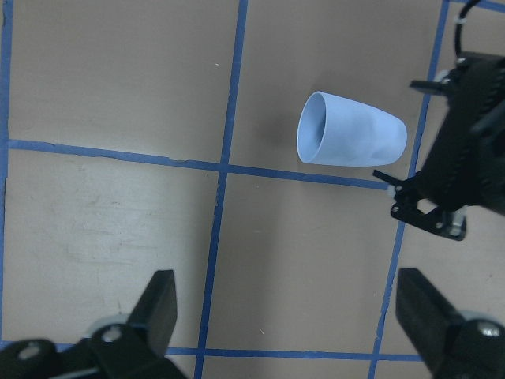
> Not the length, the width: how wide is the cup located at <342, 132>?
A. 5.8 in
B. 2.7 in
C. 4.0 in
B
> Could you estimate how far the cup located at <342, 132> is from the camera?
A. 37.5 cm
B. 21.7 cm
A
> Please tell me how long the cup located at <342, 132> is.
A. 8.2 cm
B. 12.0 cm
B
